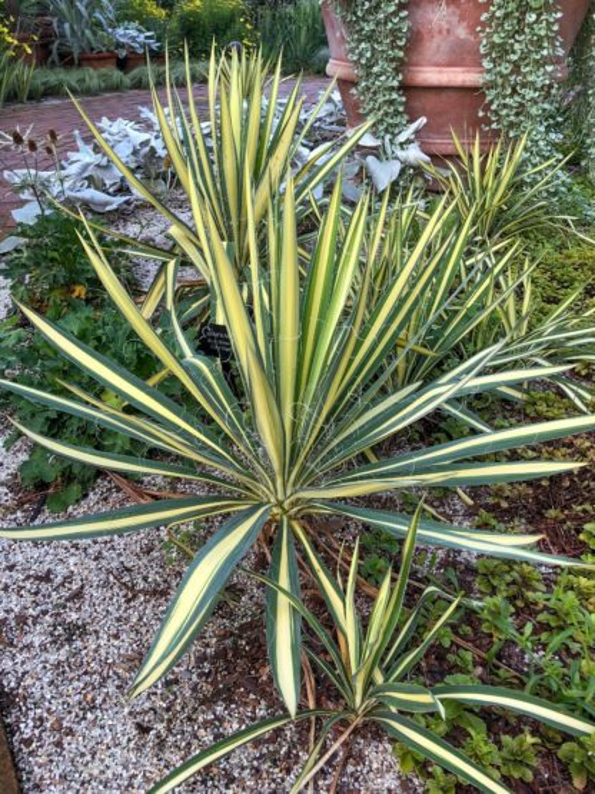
- how wide the yellow and green striped leaf located at x=285, y=620 is? [cm] Use a full sentence.
- The real-world width of the yellow and green striped leaf located at x=285, y=620 is close to 5 centimetres.
- Guess the length of the yucca leaf located at x=442, y=478. [cm] Use a full sentence.
- Measured along its longest side, the yucca leaf located at x=442, y=478 is about 45 centimetres.
- Camera distance of the yellow and green striped leaf located at x=285, y=620? [cm] Use a full sentence.
- The estimated depth of the yellow and green striped leaf located at x=285, y=620 from the camera is 151 centimetres.
